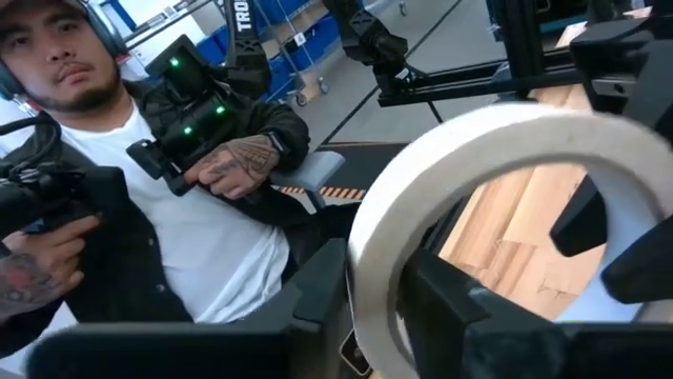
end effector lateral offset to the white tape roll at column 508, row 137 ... 3.1cm right.
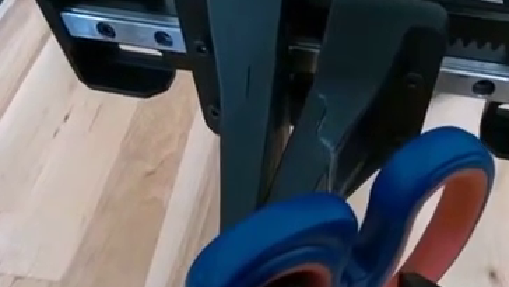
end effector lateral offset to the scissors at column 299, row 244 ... 1.0cm left.
